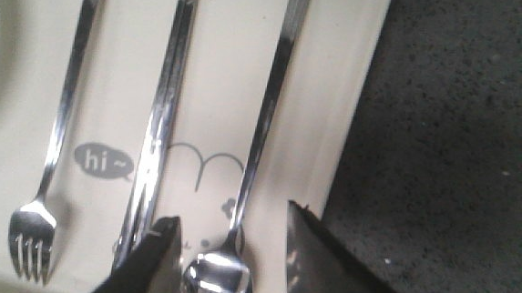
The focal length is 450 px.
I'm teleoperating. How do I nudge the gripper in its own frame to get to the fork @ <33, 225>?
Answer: left by 101 mm, down by 55 mm and forward by 95 mm
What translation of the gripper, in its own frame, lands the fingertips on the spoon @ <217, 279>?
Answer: left by 9 mm, down by 84 mm and forward by 91 mm
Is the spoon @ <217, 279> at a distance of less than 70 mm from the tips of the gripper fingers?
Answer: no
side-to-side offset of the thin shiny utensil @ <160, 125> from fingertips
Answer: left by 38 mm
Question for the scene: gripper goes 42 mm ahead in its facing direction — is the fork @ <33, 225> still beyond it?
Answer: yes
